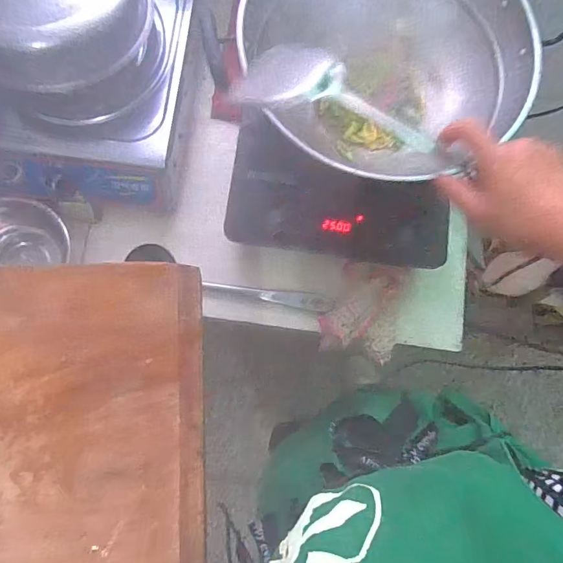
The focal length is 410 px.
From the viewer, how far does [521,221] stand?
1.009 feet

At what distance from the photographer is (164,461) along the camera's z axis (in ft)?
0.947

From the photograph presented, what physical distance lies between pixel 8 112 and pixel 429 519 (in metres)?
0.687

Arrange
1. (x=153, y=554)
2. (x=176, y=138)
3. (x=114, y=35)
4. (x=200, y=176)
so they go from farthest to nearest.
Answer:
(x=200, y=176)
(x=176, y=138)
(x=114, y=35)
(x=153, y=554)

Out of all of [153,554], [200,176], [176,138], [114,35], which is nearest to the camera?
[153,554]

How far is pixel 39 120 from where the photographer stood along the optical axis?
1.947 ft

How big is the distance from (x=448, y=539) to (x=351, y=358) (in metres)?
0.384

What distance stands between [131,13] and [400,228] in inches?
18.00

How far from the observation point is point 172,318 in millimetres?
309

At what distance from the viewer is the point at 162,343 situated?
30.3 centimetres

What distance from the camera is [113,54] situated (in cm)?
54.3

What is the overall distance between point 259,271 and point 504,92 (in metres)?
0.411

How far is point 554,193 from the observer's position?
29.5cm

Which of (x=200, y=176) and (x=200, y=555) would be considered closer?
(x=200, y=555)

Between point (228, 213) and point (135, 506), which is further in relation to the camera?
point (228, 213)

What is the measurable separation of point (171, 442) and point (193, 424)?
0.019m

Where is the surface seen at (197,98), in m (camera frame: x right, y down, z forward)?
(-0.133, -0.290, 0.651)

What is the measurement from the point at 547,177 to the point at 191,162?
519mm

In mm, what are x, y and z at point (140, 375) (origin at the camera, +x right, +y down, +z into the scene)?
(-101, 68, 296)

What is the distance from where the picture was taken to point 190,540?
28.2 cm

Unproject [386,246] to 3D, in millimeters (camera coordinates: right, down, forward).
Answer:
(153, -50, 598)

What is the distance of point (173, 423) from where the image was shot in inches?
11.61

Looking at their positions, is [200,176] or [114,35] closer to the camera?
[114,35]
